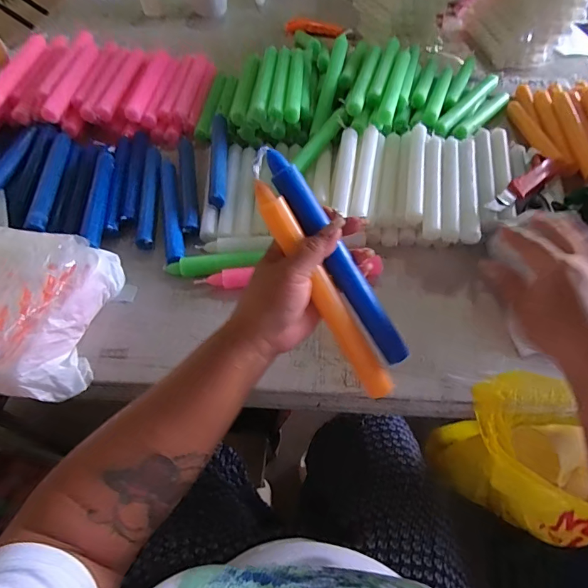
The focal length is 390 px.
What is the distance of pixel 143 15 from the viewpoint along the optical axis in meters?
0.976

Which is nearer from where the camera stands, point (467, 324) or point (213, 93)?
point (467, 324)

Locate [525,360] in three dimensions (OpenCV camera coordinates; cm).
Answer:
(25.5, 7.3, 41.6)

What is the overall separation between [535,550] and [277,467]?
0.633 metres

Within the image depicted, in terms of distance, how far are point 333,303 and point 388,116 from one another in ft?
1.221

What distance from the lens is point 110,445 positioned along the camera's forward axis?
0.289 metres

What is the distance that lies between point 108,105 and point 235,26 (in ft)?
1.595

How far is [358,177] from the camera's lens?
0.527m

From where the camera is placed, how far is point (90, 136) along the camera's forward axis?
0.666 meters

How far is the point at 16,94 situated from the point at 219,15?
21.45 inches

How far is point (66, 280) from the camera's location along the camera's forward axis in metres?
0.431

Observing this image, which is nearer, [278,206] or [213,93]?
[278,206]

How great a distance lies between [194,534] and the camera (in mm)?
463

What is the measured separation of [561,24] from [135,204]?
819mm

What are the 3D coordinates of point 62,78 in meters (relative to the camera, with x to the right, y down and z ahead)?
(-0.360, -0.336, 0.658)

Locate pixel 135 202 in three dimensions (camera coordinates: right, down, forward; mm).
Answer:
(-215, -124, 558)

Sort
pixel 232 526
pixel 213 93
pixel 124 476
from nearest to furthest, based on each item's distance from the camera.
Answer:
1. pixel 124 476
2. pixel 232 526
3. pixel 213 93

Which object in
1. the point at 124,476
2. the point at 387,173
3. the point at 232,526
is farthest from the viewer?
the point at 387,173

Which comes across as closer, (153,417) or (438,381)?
(153,417)

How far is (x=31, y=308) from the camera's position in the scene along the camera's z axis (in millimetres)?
406

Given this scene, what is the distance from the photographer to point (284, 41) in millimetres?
951

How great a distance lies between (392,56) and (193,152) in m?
0.370

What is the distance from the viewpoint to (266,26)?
963mm
